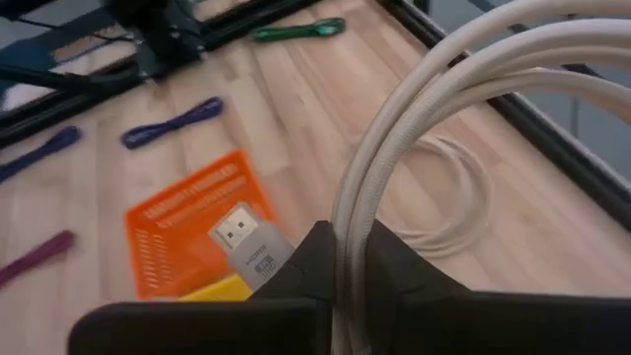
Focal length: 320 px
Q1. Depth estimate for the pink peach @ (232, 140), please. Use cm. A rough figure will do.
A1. Not found

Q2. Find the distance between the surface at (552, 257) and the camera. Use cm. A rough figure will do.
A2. 30

